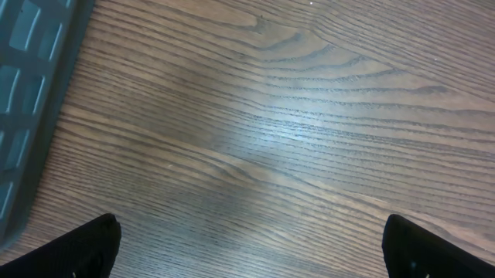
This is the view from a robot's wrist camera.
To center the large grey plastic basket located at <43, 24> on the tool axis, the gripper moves 12.0 centimeters left and 6.9 centimeters up.
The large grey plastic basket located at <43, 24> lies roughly 16.5 centimeters from the fingertips.
